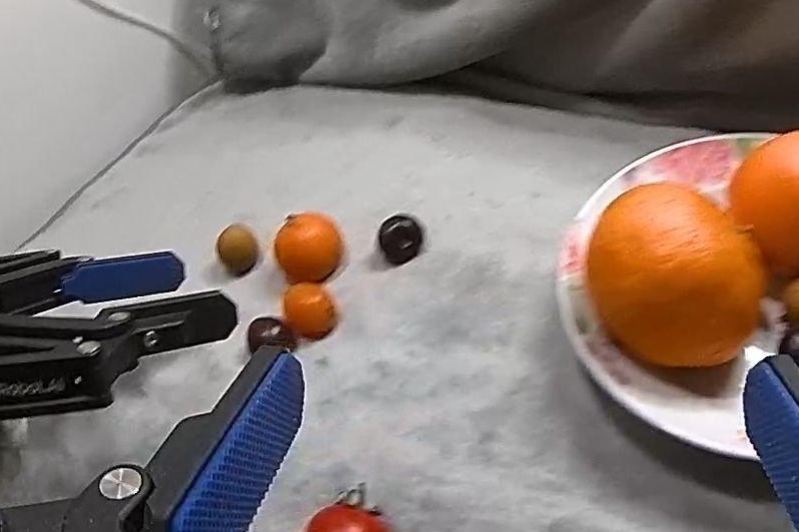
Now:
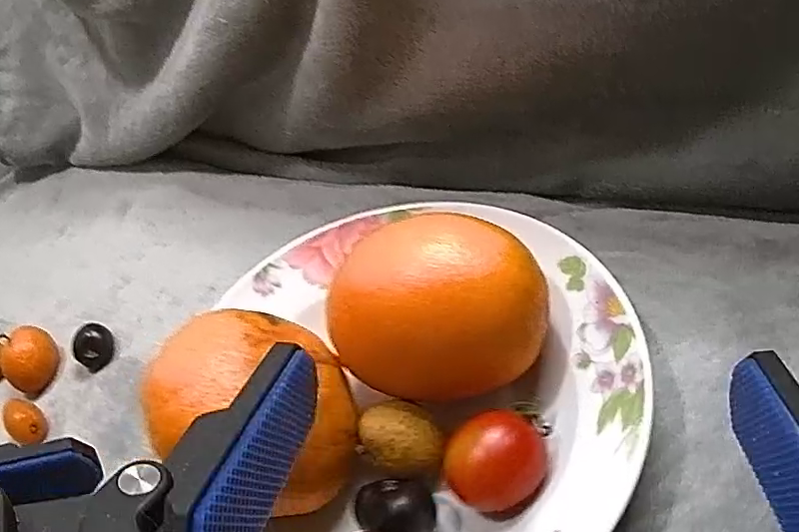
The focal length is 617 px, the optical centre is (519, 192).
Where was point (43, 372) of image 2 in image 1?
[332, 260]
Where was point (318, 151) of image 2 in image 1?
[616, 92]
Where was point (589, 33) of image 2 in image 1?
out of view
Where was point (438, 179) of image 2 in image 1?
[737, 126]
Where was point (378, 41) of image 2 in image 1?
[734, 0]
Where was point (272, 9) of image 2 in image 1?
out of view
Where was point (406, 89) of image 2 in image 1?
[745, 43]
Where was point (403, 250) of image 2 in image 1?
out of view
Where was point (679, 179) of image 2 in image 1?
out of view
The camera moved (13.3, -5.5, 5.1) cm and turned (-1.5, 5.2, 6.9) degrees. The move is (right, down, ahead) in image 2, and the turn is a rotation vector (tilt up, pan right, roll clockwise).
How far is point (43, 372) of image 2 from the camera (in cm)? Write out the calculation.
Same point in image 1: (332, 260)
Lens distortion: too large to triangulate
Estimated depth ~ 24.1 cm
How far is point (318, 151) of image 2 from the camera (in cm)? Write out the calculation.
Same point in image 1: (616, 92)
Lens distortion: too large to triangulate
Estimated depth ~ 33.7 cm
